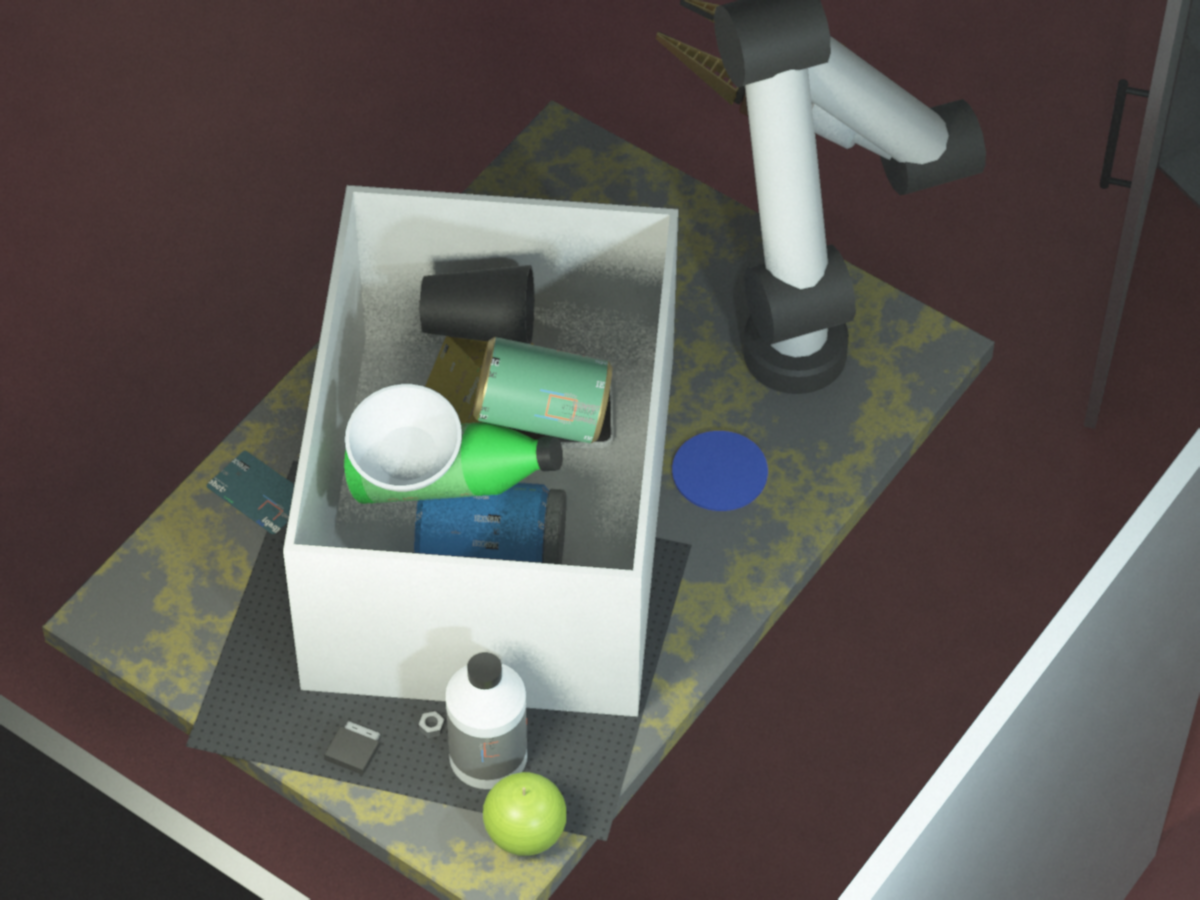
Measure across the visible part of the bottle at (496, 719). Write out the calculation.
Physical span ≈ 6.6 cm
Opposite edges: (447, 721), (525, 719)
Apparent span = √((525 - 447)² + (721 - 719)²) = 78 px
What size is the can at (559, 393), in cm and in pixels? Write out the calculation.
Physical span ≈ 11.0 cm
Opposite edges: (480, 377), (606, 403)
Apparent span = √((606 - 480)² + (403 - 377)²) = 129 px
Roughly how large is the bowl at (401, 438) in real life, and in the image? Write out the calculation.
Physical span ≈ 9.9 cm
Opposite edges: (346, 438), (460, 438)
Apparent span = 460 - 346 = 114 px
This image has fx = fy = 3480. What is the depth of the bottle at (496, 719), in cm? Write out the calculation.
Distance = focal length · physical span / apparent span = 3480 · 6.6 / 78 = 294.5 cm
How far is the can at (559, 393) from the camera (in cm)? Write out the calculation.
Distance = focal length · physical span / apparent span = 3480 · 11.0 / 129 = 296.7 cm
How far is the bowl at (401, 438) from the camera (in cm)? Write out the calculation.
Distance = focal length · physical span / apparent span = 3480 · 9.9 / 114 = 302.2 cm
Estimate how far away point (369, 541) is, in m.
3.184
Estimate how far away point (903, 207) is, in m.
4.358
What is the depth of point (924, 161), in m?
3.328
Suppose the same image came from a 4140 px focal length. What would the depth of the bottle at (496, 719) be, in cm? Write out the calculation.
Distance = focal length · physical span / apparent span = 4140 · 6.6 / 78 = 350.3 cm
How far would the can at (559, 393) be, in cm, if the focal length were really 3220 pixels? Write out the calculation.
Distance = focal length · physical span / apparent span = 3220 · 11.0 / 129 = 274.6 cm
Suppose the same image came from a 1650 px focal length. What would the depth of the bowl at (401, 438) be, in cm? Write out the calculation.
Distance = focal length · physical span / apparent span = 1650 · 9.9 / 114 = 143.3 cm
